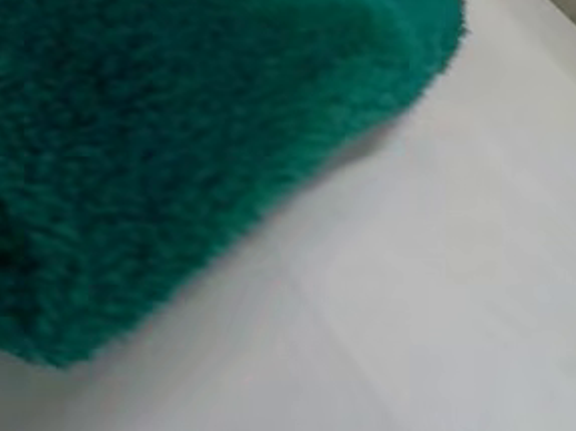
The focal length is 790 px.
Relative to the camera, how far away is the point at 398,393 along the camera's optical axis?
7.55 inches

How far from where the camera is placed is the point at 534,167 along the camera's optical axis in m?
0.35

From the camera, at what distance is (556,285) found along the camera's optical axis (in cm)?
28.1

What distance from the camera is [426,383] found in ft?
0.65

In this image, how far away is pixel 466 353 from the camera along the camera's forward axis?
21.9cm

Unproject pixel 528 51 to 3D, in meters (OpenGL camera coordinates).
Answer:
(0.140, 0.097, -0.486)

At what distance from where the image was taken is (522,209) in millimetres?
305

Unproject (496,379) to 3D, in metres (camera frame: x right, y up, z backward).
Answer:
(0.052, -0.041, -0.220)

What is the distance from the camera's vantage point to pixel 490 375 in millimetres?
219

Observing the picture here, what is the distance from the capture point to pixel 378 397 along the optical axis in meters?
0.19

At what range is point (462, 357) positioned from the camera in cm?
21.6

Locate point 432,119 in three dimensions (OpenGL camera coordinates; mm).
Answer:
(53, 37, -308)
